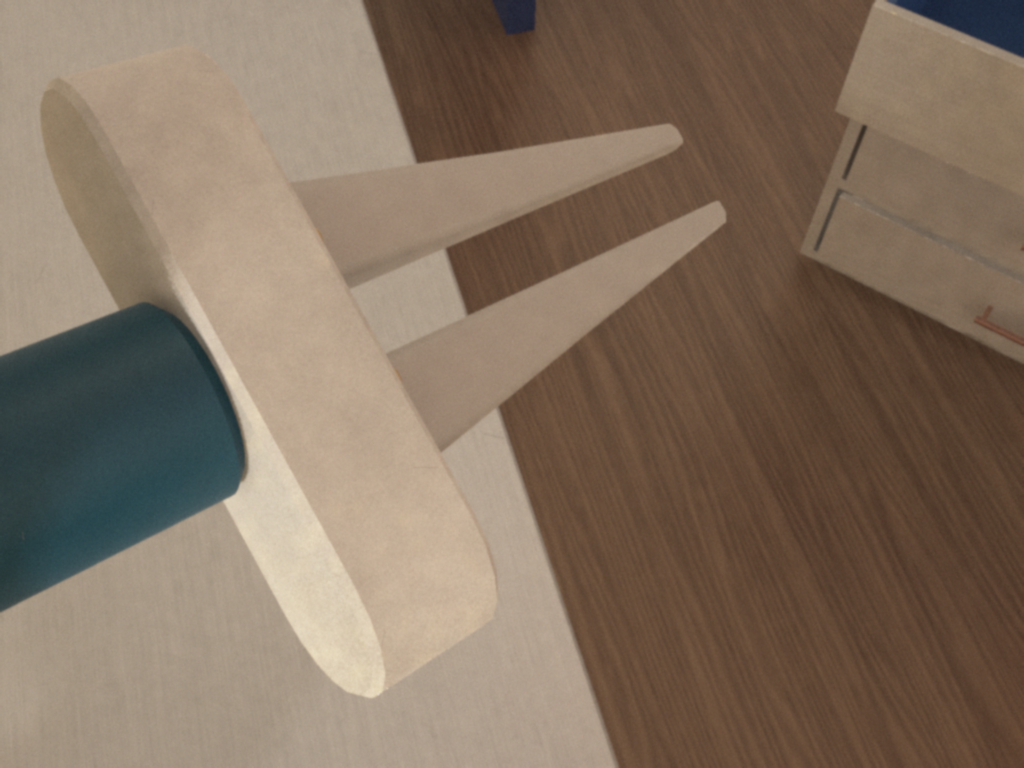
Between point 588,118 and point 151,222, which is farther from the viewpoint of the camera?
point 588,118

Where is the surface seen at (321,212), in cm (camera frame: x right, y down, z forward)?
(-4.3, -3.8, 24.1)

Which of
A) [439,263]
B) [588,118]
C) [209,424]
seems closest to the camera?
[209,424]

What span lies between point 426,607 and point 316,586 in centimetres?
2.3

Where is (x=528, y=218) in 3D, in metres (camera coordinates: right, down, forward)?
(0.026, -0.259, 1.687)

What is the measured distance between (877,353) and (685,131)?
0.503 m

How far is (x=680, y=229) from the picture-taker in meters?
0.289

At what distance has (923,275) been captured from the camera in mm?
1528

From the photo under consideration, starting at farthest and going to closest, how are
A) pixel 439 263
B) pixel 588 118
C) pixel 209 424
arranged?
pixel 588 118 → pixel 439 263 → pixel 209 424

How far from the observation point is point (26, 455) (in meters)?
0.187

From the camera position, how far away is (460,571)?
214 millimetres

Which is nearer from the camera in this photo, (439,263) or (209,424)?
(209,424)

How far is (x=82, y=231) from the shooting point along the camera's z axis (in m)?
0.243

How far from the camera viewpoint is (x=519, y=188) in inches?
10.62

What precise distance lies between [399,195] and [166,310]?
6.2 centimetres

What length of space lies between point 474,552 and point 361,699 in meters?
0.337

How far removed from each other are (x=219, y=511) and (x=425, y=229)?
0.366 m

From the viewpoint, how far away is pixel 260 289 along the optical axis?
0.696ft

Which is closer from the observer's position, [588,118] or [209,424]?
[209,424]

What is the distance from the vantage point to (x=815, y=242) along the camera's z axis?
63.89 inches

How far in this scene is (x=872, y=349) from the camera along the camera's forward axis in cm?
156.4

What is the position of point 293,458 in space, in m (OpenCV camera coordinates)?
(-0.042, 0.014, 0.205)

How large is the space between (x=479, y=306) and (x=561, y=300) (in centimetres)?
133.5
